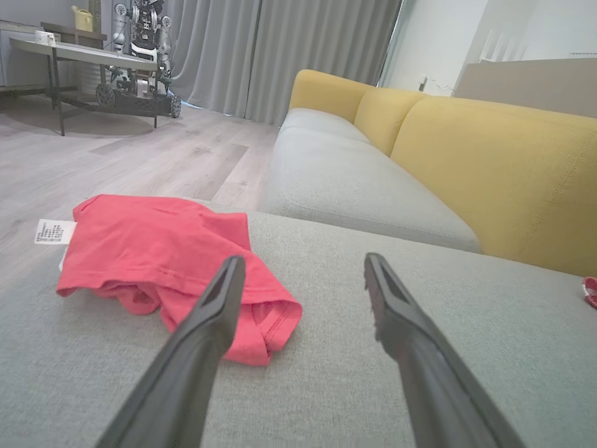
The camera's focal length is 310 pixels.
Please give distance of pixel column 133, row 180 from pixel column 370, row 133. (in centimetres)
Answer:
roughly 141.4 centimetres
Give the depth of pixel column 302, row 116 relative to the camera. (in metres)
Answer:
roughly 1.923 metres
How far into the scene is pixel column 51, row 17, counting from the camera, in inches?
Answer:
roughly 81.1 inches
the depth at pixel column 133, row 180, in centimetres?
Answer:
roughly 131.1 centimetres
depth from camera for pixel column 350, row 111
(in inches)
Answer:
roughly 98.9 inches
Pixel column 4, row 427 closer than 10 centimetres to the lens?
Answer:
no
